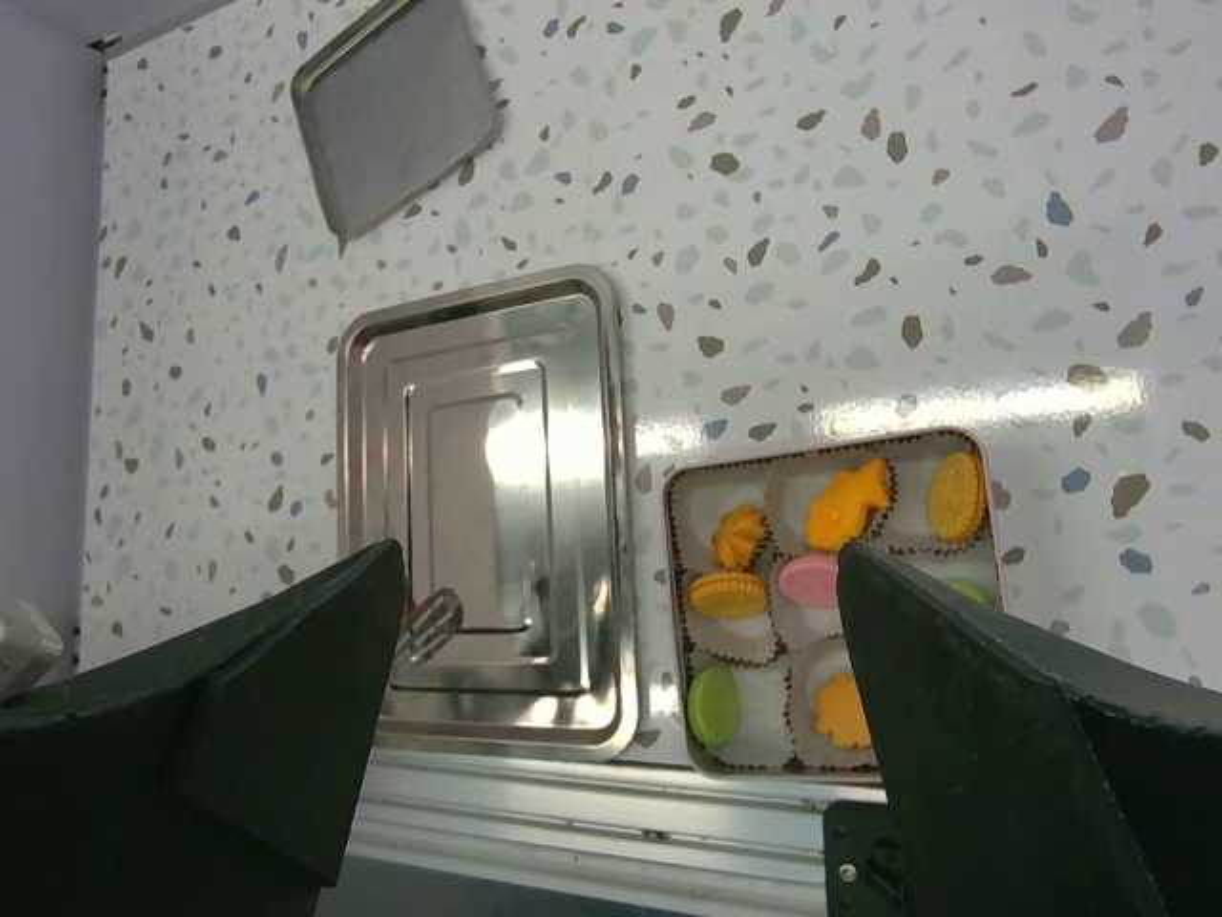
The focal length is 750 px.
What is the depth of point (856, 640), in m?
0.138
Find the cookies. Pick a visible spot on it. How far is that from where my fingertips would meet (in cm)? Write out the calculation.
Where the fingertips would meet: at (619, 560), depth ≈ 14.9 cm
Cookies: at (848, 499), depth ≈ 43.0 cm
Forward = object depth - fingertip depth = 43.0 - 14.9 = 28.1 cm
Right of the fingertips ≈ 12.9 cm
Down from the fingertips ≈ -0.1 cm
Total distance = √(forward² + right² + down²) = √(28.1² + 12.9² + (-0.1)²) = 30.9 cm
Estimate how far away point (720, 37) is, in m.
0.522
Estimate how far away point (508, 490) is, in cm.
56.1
